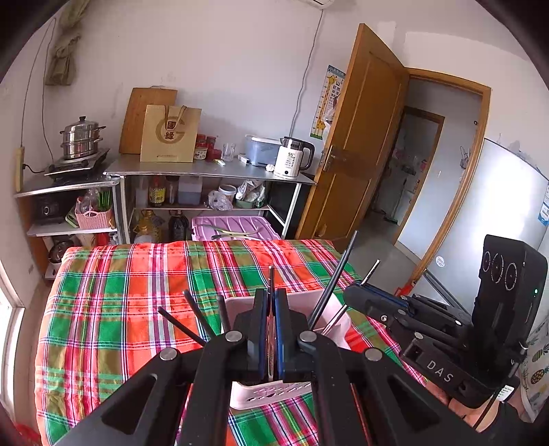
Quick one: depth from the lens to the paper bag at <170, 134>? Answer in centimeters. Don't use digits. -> Ninety-three centimetres.
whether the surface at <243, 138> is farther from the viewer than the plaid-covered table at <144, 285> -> Yep.
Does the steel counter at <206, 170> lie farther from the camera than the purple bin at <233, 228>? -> Nope.
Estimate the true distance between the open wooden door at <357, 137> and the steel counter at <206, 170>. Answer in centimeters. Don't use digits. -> One hundred three centimetres.
